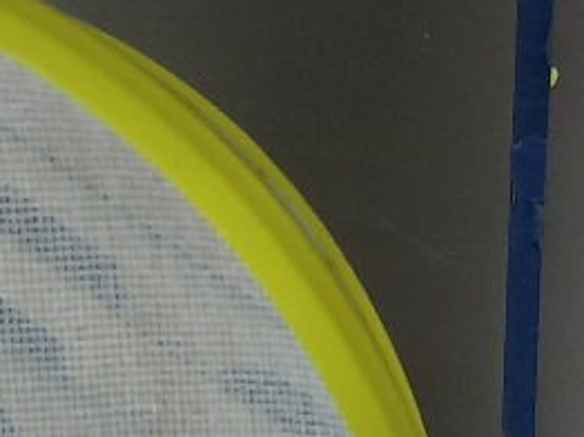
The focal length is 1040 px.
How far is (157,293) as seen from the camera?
6.12 inches

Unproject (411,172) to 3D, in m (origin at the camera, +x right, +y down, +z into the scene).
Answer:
(0.034, -0.013, 0.296)

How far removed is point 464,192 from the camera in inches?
11.66

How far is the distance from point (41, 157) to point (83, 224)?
0.036 feet

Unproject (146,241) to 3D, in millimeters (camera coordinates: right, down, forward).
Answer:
(-21, 4, 154)

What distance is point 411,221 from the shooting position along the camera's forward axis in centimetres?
29.7

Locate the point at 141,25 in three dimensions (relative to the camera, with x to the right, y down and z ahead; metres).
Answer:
(-0.041, -0.053, 0.297)

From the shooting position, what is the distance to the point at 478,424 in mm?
300

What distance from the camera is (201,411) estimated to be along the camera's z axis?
0.516 ft

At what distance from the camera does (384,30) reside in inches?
11.57

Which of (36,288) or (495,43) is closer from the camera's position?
(36,288)

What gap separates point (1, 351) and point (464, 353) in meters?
0.169

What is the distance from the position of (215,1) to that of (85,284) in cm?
15.5

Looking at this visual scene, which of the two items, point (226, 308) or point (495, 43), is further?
point (495, 43)

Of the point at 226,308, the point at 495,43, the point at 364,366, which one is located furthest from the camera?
the point at 495,43

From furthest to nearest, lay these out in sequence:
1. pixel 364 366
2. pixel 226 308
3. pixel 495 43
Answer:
pixel 495 43, pixel 226 308, pixel 364 366

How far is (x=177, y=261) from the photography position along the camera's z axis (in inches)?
6.05

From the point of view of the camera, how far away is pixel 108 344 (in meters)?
0.159

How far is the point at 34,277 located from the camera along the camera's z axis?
0.159 m

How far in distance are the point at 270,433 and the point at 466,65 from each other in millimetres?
166

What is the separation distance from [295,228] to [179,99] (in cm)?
2.1

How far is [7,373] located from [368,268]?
0.152 m
